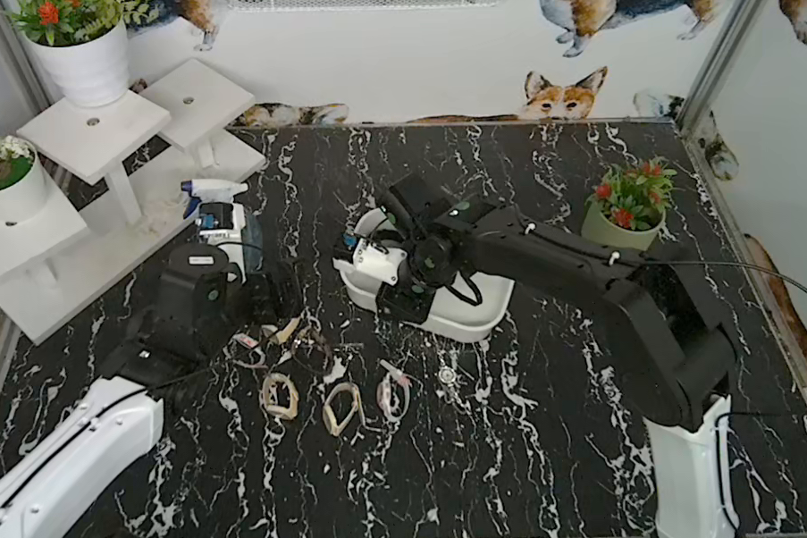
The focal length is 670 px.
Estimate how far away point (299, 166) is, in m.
1.191
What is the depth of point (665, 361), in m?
0.531
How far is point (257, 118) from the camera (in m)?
1.272
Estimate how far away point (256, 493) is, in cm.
83.4
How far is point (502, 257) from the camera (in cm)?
66.2
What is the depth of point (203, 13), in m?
1.092
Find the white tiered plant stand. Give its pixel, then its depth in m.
(124, 168), 1.013 m
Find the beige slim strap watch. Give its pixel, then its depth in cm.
(337, 426), 85.7 cm
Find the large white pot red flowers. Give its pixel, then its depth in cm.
(75, 25), 86.1 cm
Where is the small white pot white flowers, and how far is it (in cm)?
(3, 176), 85.9 cm
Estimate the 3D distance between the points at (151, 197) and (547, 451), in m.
0.720
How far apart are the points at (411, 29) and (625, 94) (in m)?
0.440
